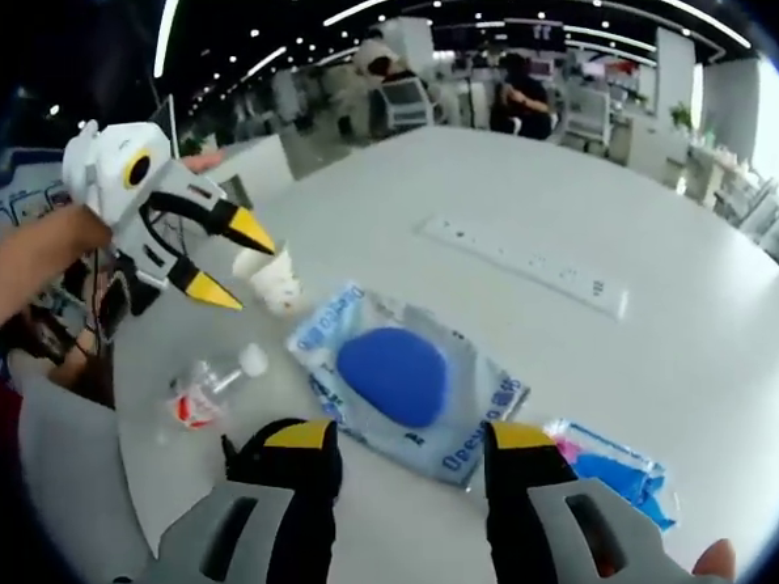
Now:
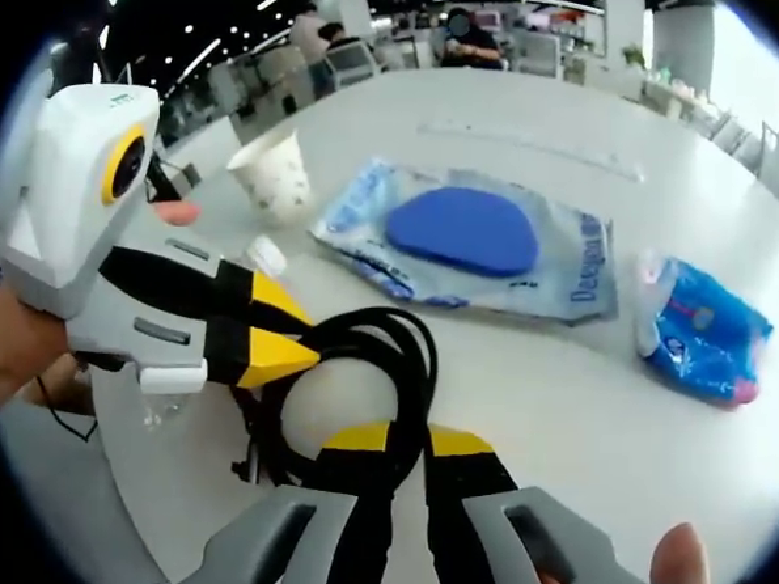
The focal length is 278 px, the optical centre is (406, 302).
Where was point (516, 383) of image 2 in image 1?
[383, 502]
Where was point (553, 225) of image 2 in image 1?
[468, 387]
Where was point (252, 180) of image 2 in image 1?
[249, 287]
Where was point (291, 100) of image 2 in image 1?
[347, 121]
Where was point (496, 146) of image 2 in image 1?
[476, 264]
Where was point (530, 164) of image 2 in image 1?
[498, 294]
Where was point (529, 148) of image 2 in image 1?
[508, 270]
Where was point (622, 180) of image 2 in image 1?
[596, 316]
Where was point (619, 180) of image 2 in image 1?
[592, 316]
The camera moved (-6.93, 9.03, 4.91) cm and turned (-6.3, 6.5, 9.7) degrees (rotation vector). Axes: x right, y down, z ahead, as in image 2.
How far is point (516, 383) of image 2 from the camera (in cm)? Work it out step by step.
Same point in image 1: (383, 502)
Lens distortion: too large to triangulate
Estimated depth ~ 13.1 cm
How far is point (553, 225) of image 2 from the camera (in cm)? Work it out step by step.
Same point in image 1: (468, 387)
Lens distortion: too large to triangulate
Estimated depth ~ 17.1 cm
